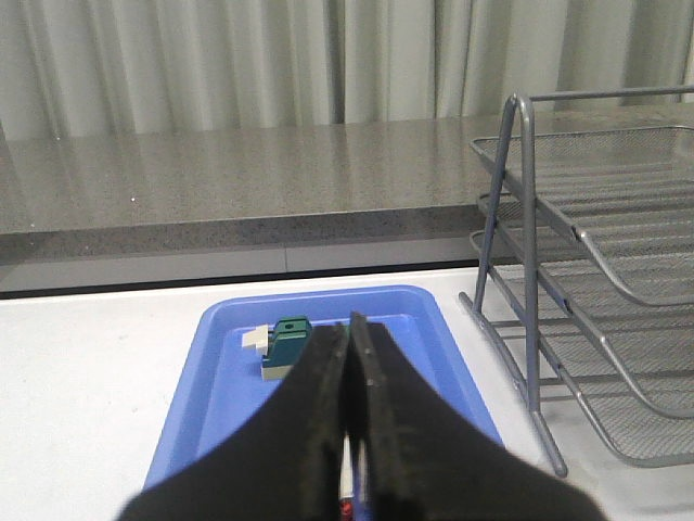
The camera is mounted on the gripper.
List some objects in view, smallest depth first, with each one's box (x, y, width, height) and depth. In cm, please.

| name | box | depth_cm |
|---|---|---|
| green and white object | [242, 316, 70, 64] | 51.4 |
| blue tray | [144, 285, 357, 203] | 52.5 |

